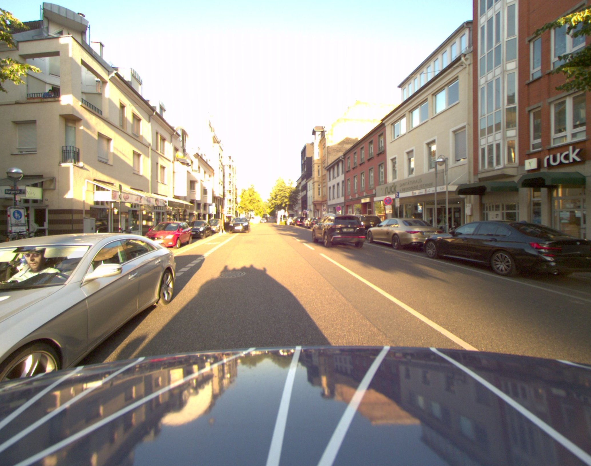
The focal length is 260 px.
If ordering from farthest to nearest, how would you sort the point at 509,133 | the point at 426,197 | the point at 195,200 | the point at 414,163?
the point at 195,200, the point at 414,163, the point at 426,197, the point at 509,133

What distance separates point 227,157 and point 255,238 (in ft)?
156

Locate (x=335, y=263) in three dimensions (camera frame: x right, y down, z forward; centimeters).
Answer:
(137, 101, 903)

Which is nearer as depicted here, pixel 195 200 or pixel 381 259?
pixel 381 259

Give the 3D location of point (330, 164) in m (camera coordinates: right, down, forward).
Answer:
(5.43, -10.48, 38.87)

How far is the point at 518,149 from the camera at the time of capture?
10.5 metres

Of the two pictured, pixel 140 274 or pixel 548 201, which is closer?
pixel 140 274

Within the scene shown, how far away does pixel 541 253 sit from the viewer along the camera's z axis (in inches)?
232

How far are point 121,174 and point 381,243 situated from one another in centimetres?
1688

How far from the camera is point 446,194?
1429cm

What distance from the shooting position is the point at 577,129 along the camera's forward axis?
1000cm

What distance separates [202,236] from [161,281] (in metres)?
16.5

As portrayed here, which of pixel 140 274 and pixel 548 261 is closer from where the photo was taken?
pixel 140 274

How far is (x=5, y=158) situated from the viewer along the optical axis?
13.1 meters

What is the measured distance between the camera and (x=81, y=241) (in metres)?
13.6

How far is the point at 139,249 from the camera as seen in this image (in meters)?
4.38

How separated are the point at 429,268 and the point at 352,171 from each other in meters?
24.8

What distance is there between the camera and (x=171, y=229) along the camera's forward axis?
14.4m

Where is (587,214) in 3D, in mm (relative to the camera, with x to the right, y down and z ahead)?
(9582, -609, 8387)

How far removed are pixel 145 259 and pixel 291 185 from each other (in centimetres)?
5261

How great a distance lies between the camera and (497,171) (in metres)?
11.2

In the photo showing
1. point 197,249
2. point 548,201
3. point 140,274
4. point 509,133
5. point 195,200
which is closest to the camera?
point 140,274

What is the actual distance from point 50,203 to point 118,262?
1342 centimetres
